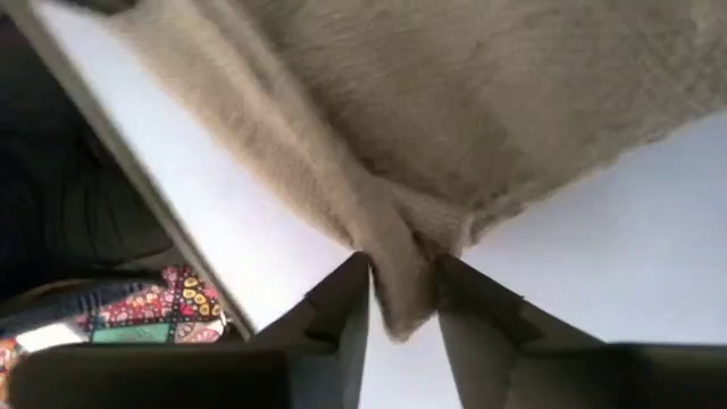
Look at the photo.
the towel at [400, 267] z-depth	10.9 cm
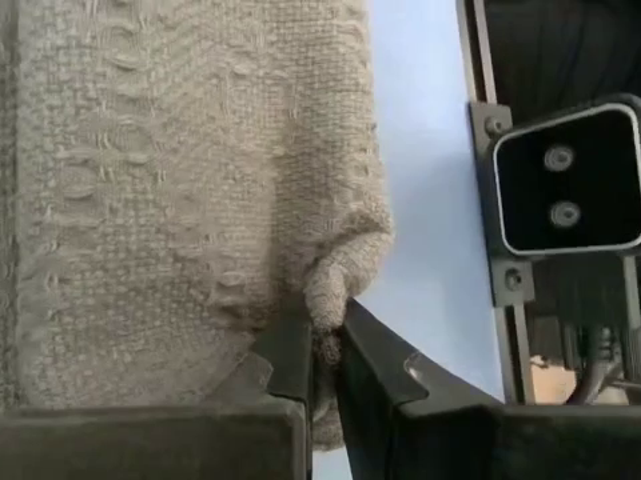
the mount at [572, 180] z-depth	15.4 cm
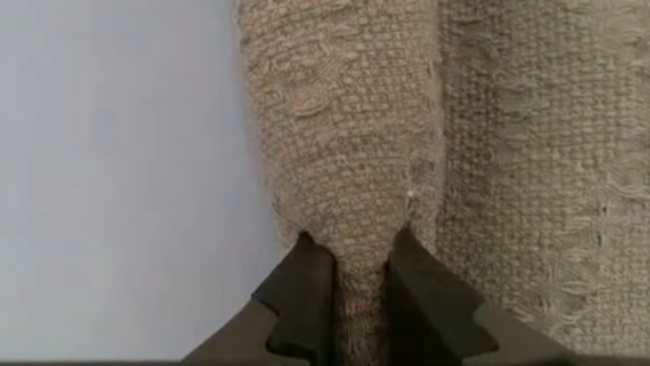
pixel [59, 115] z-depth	13.0 cm
